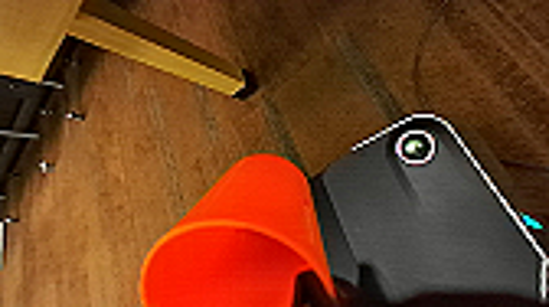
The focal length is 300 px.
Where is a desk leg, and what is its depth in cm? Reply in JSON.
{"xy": [106, 27], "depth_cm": 63.2}
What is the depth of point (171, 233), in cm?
12.4
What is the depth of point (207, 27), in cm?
131.5
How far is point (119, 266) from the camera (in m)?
1.61
